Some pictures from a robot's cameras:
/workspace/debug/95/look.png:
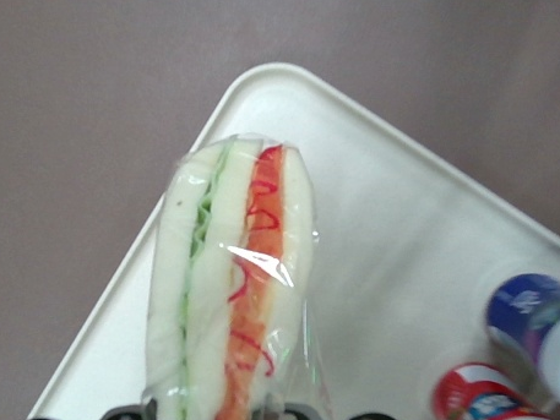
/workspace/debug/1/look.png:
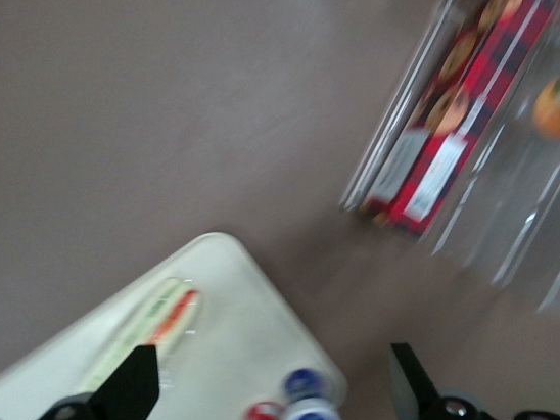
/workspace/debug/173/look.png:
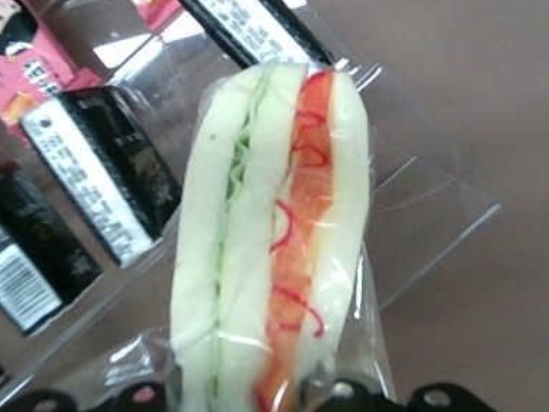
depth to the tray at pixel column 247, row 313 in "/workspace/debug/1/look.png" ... 0.458 m
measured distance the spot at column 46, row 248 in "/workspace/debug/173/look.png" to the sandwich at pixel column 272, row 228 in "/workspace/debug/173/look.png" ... 0.151 m
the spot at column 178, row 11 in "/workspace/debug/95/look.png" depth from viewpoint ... 0.272 m
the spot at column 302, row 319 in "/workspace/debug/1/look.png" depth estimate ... 0.464 m
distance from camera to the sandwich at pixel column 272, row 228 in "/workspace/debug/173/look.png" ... 0.132 m
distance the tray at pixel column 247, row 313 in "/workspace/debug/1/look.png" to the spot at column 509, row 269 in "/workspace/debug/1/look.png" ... 0.322 m
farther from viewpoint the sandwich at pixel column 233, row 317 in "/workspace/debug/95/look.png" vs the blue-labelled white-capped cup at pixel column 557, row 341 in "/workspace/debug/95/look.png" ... the blue-labelled white-capped cup
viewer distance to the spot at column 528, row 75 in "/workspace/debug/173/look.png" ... 0.346 m
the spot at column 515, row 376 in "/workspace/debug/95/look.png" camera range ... 0.292 m
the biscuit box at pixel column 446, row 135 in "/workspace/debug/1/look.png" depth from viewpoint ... 0.331 m
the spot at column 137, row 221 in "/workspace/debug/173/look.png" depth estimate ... 0.228 m
